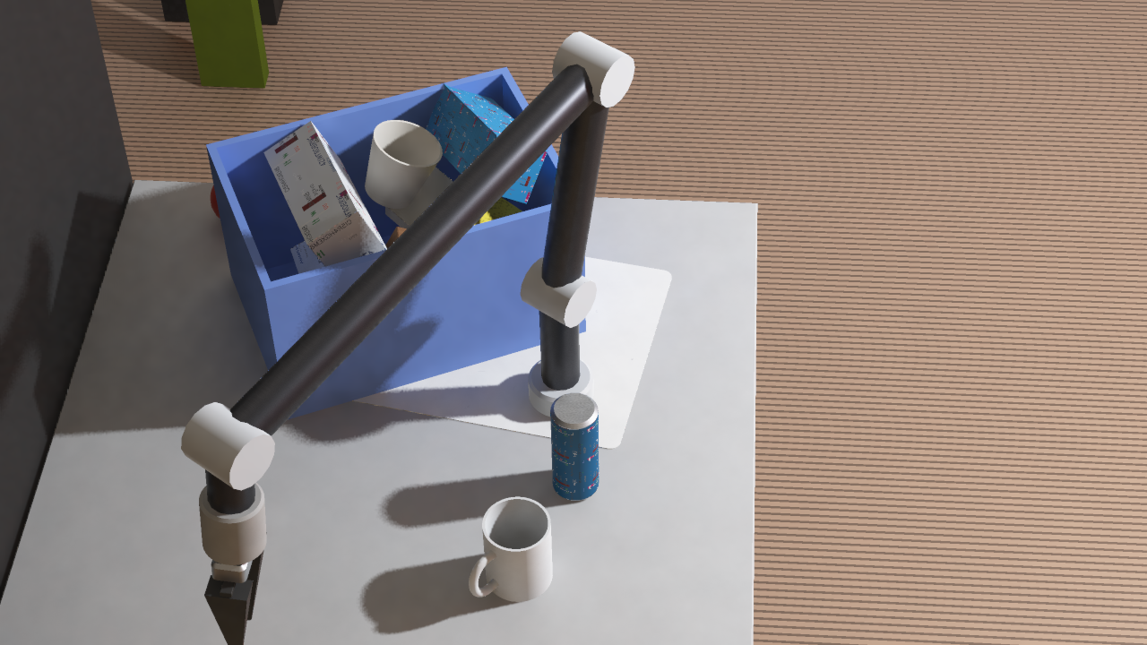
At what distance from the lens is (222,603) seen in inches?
78.34

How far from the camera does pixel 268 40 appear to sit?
12.927 feet

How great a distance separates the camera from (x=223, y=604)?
1.991 metres

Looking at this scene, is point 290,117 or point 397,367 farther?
point 290,117

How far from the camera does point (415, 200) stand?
2.466 m

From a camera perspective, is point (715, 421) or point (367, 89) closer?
point (715, 421)

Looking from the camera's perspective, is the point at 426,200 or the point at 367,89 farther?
the point at 367,89

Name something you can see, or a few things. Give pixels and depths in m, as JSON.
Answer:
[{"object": "mug", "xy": [514, 565], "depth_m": 2.182}, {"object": "can", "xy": [574, 446], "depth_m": 2.250}]

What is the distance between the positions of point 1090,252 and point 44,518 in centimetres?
194.4

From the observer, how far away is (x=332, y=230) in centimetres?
228.3

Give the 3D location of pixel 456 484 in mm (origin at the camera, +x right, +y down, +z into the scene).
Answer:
(-134, 186, 2345)

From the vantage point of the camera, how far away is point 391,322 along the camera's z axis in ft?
7.759

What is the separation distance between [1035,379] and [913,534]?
0.391 m

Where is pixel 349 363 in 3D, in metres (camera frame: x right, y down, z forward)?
(-0.262, 0.048, 2.386)

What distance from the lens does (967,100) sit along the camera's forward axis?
12.440 feet

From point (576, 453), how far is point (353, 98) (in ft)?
5.606

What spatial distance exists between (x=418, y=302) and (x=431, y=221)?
362 millimetres

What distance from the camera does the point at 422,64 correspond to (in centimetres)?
388.6
